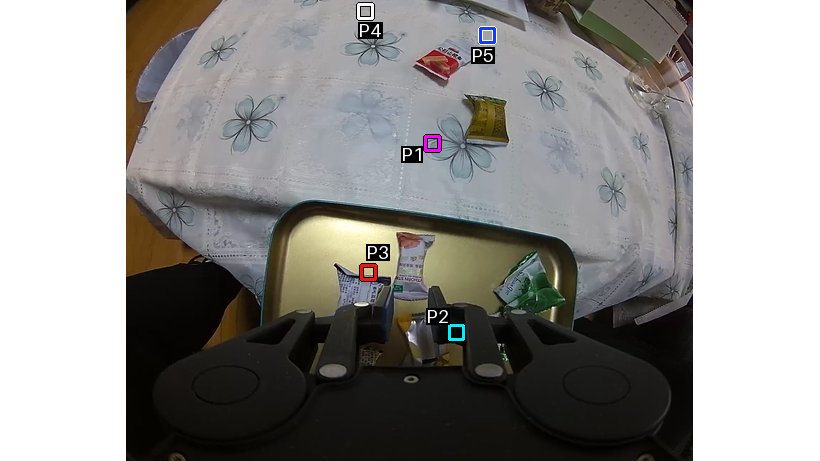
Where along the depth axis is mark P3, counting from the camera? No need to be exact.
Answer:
25 centimetres
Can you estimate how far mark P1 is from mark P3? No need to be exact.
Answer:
15 centimetres
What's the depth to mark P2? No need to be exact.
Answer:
10 centimetres
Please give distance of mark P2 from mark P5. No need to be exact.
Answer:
42 centimetres
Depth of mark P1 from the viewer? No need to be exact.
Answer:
28 centimetres
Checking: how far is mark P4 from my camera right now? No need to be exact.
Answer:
29 centimetres
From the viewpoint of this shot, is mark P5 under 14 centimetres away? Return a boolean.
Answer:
false
